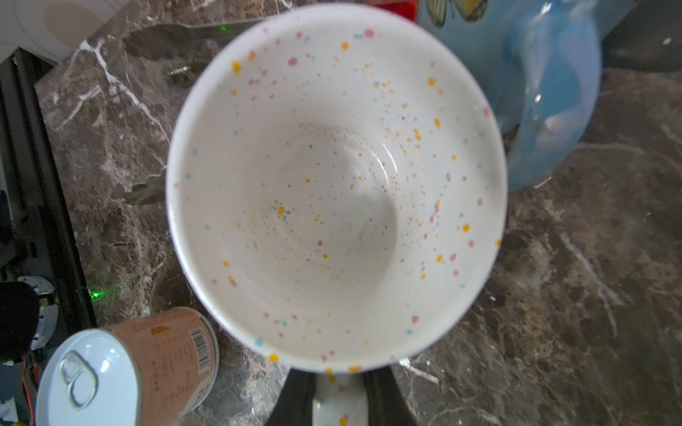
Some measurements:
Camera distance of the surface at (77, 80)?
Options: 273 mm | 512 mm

273 mm

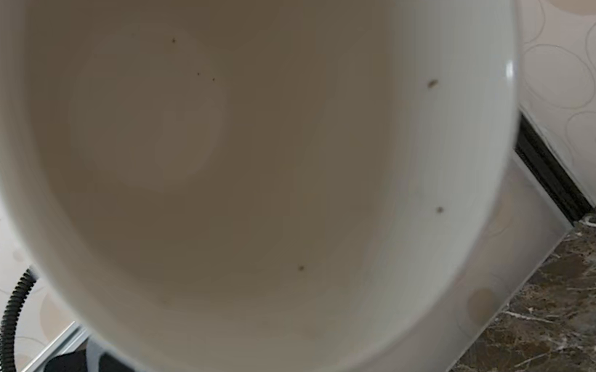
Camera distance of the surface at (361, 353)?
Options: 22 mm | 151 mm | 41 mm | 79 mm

79 mm

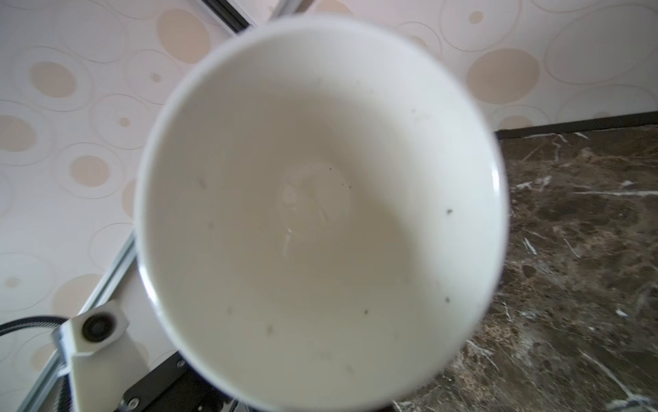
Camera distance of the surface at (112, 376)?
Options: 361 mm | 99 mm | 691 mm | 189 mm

189 mm

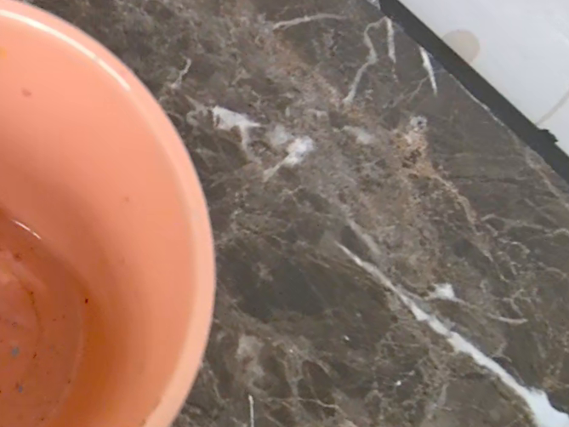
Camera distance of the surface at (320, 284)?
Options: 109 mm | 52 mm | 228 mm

228 mm

